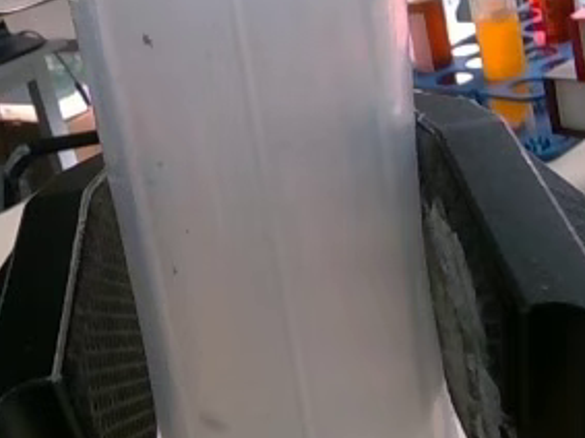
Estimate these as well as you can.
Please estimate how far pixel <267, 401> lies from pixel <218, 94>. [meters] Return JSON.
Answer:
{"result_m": 0.033}
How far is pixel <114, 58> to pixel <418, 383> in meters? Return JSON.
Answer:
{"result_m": 0.044}
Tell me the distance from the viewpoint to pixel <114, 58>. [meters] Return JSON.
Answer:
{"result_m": 0.075}
